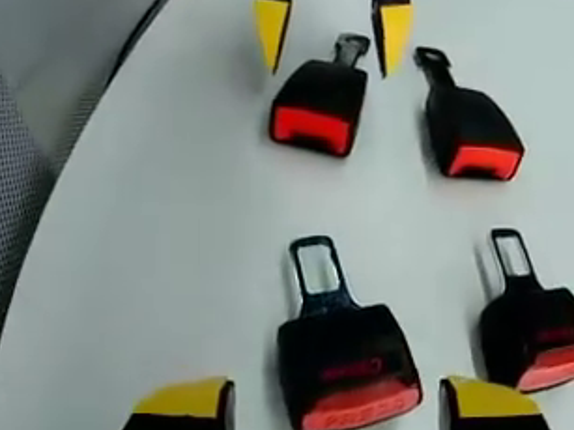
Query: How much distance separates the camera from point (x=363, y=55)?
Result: 31.5 cm
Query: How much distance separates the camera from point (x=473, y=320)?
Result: 17.9 cm
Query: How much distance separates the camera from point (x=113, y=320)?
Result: 17.3 cm
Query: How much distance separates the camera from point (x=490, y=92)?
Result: 29.9 cm
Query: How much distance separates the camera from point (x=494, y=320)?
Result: 16.4 cm
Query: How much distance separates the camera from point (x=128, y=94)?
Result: 28.0 cm
